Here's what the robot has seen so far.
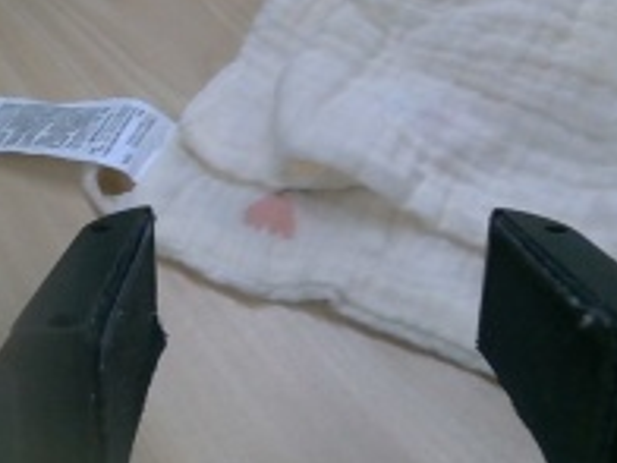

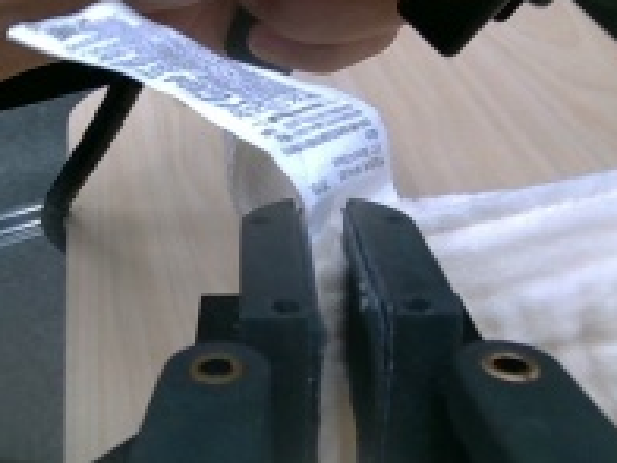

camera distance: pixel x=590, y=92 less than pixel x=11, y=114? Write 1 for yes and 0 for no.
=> 1
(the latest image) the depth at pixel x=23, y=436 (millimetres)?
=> approximately 983 mm
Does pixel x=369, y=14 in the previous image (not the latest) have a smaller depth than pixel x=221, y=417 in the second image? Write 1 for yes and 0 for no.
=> 0
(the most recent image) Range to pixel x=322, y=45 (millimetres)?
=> approximately 186 mm
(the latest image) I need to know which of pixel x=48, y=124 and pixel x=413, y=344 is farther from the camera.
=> pixel x=48, y=124
